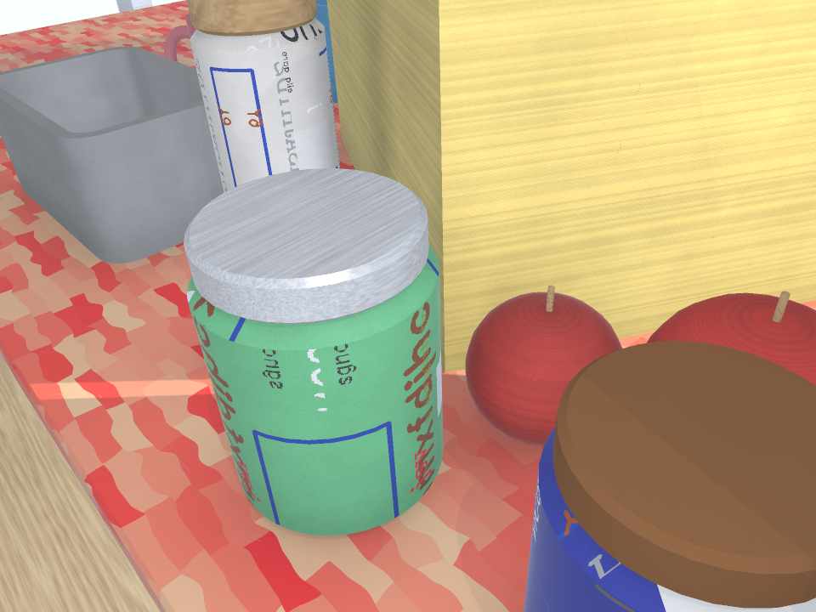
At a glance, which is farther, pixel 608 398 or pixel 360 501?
pixel 360 501

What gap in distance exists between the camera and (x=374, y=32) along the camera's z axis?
328 mm

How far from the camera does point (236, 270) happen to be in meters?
0.179

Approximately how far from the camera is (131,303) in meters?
0.362

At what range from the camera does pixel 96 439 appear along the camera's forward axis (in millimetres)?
280

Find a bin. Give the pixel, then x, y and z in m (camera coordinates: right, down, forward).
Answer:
[117,167], at (-0.161, -0.077, 0.369)

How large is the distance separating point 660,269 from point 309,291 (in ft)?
0.619

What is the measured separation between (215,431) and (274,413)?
9.6cm

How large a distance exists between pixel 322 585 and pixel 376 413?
6.6 centimetres

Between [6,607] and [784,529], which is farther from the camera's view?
[6,607]

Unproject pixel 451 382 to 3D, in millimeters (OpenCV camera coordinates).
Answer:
(20, 35, 299)

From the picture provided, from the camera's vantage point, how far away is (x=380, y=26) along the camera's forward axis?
311 millimetres

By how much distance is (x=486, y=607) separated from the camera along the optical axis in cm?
21.2

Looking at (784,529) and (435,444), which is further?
(435,444)

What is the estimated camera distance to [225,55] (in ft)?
0.977

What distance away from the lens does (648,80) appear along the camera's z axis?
0.808 feet

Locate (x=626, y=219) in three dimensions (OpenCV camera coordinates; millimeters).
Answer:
(92, -36, 280)

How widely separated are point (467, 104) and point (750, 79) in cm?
11.4
